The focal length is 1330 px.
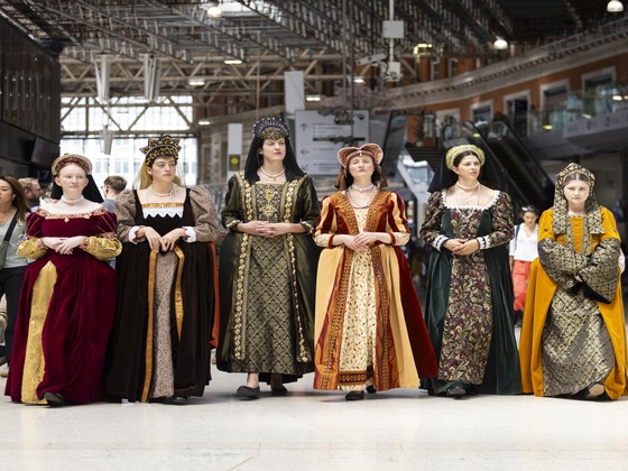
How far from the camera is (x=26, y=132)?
24.4 metres

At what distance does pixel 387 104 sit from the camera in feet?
129

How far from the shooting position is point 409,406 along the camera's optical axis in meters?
7.92

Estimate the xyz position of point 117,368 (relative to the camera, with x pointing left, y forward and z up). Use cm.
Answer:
(118, 801, -80)

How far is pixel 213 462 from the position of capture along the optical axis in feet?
18.7

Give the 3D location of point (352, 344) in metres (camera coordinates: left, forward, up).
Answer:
(-0.24, 8.17, -0.67)

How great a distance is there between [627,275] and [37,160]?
1177cm

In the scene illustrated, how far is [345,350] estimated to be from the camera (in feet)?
26.8

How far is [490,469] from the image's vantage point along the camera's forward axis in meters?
5.59

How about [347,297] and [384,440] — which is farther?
[347,297]

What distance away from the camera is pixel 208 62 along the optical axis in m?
45.2

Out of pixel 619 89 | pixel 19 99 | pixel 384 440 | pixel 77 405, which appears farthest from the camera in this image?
pixel 619 89

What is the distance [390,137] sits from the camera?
98.7ft

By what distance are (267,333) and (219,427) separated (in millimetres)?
1514

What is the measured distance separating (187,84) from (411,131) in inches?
788

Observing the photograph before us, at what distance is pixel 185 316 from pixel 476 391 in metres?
1.99

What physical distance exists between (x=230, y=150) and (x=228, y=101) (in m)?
30.0

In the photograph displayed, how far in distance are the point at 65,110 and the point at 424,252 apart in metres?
34.3

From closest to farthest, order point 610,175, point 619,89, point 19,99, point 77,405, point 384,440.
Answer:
point 384,440, point 77,405, point 19,99, point 619,89, point 610,175

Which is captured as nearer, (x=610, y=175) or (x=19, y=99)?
(x=19, y=99)

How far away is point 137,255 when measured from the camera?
8.12 m

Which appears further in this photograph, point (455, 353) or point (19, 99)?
point (19, 99)

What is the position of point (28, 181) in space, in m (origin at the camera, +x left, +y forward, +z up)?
(2.34, 10.95, 0.45)
